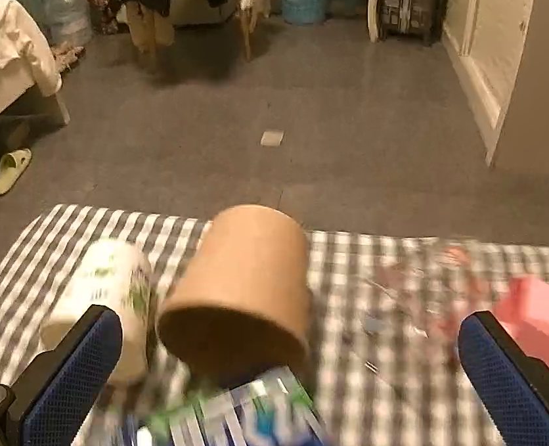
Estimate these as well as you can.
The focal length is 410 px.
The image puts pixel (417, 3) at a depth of 73 in.
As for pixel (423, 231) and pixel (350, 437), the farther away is pixel (423, 231).
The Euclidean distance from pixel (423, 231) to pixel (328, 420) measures 35 in.
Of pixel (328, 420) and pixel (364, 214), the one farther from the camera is pixel (364, 214).
